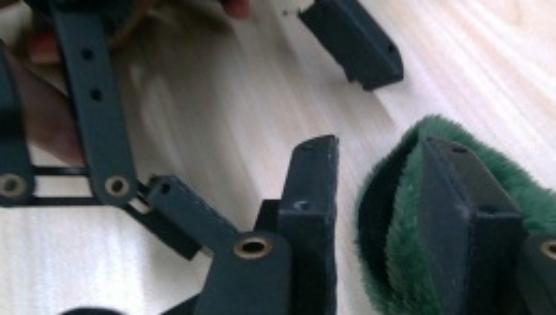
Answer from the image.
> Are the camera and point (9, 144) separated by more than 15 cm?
No.
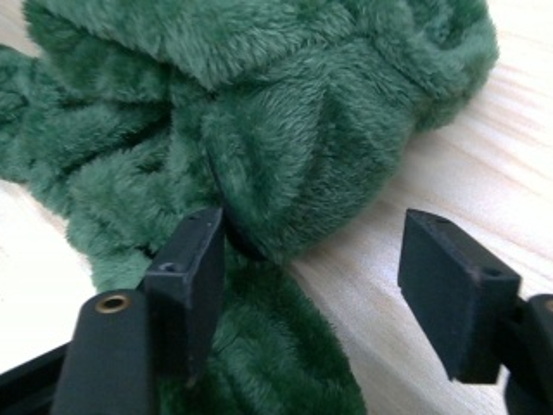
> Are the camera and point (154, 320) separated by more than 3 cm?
Yes.
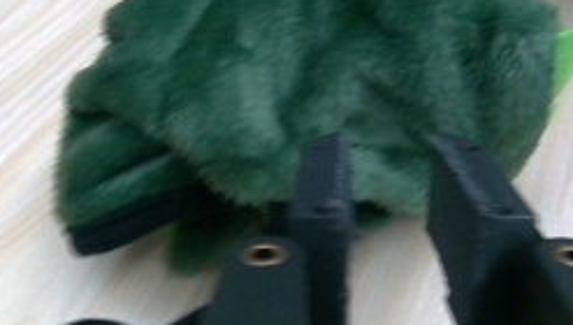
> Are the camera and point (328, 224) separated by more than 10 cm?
No.
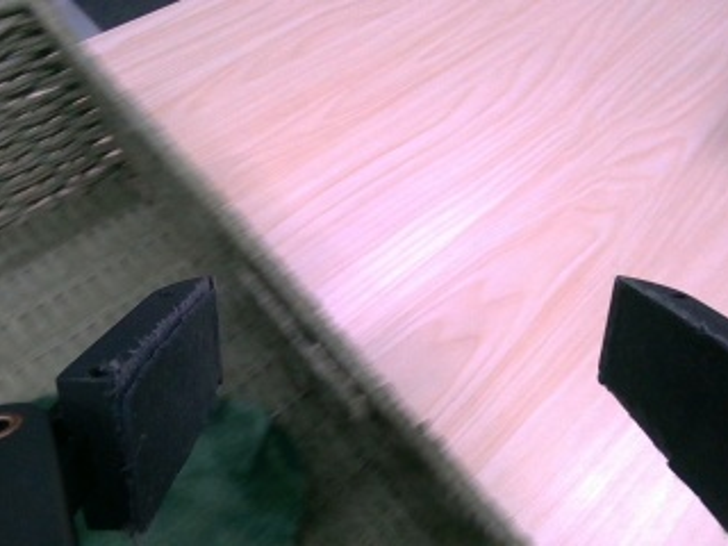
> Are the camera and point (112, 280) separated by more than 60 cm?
No.
